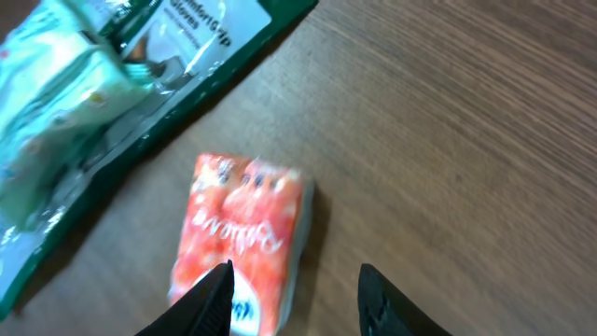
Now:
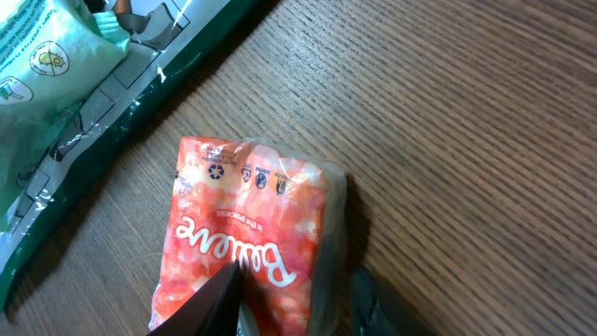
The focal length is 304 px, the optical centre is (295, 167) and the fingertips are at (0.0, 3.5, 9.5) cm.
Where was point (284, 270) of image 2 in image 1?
[273, 240]
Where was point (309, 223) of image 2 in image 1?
[291, 208]
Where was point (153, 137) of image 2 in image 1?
[161, 155]
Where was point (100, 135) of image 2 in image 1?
[120, 153]
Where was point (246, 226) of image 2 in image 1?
[246, 213]
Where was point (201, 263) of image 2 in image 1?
[209, 243]
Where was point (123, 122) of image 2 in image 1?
[140, 143]
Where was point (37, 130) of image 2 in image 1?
[66, 149]
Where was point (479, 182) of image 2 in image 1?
[394, 186]
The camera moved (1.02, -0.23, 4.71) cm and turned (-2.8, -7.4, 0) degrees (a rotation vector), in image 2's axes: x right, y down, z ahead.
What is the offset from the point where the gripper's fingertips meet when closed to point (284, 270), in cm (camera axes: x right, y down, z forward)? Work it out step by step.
Same point in image 1: (273, 240)
Lens distortion: small
With the camera's turn undone = (273, 240) rotated by (2.8, 7.4, 0) degrees = (312, 224)
Disparity in y = 224 - 270 = -46 px
Pixels from centre = 224 - 167 = 57 px
Depth = (focal length * move down - pixels from centre * move ahead) / disparity = (304 * (-0.23) - 57 * 4.71) / (-46) = (-69.92 - 268.47) / (-46) = -338.39 / (-46) = 7.4 cm
Right of the camera = (x - centre x) * depth / focal length = (284 - 295) * 7.4 / 304 = -0.3 cm
Down from the camera = (y - centre y) * depth / focal length = (270 - 167) * 7.4 / 304 = 2.5 cm
From the fingertips = (right, down, depth) - fingertips = (-0.3, 2.5, 7.4) - (0.0, 3.5, 9.5) = (-0.3, -1.0, -2.1) cm
Is that point where the fingertips would close? maybe
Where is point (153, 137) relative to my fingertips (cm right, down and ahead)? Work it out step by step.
Same point in image 1: (161, 155)
Lens distortion: small
With the camera's turn undone = (161, 155) rotated by (2.8, 7.4, 0) degrees = (205, 141)
Disparity in x = 205 - 153 = 52 px
Pixels from centre = 205 - 295 = -90 px
Depth = (focal length * move right - pixels from centre * move ahead) / disparity = (304 * 1.02 - (-90) * 4.71) / 52 = (310.08 - (-423.9)) / 52 = 733.98 / 52 = 14.1 cm
Right of the camera = (x - centre x) * depth / focal length = (153 - 295) * 14.1 / 304 = -6.6 cm
Down from the camera = (y - centre y) * depth / focal length = (137 - 167) * 14.1 / 304 = -1.4 cm
From the fingertips = (right, down, depth) - fingertips = (-6.6, -1.4, 14.1) - (0.0, 3.5, 9.5) = (-6.6, -4.9, 4.6) cm
Is that point where the fingertips would close? no
